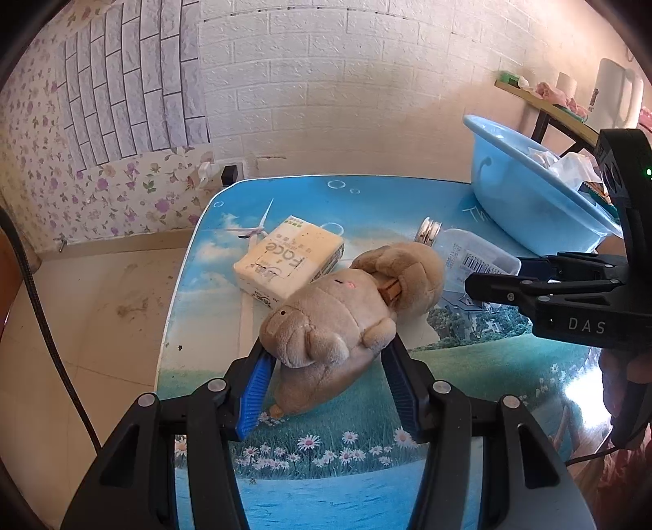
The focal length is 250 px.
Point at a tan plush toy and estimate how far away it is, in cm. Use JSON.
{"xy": [338, 322], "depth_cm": 9.3}
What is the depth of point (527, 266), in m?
0.151
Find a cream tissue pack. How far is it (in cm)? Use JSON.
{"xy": [289, 261], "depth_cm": 15.2}
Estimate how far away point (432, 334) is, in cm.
14.5
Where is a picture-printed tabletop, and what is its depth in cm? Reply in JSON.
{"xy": [367, 212], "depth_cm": 23.0}
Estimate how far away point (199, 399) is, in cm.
6.5
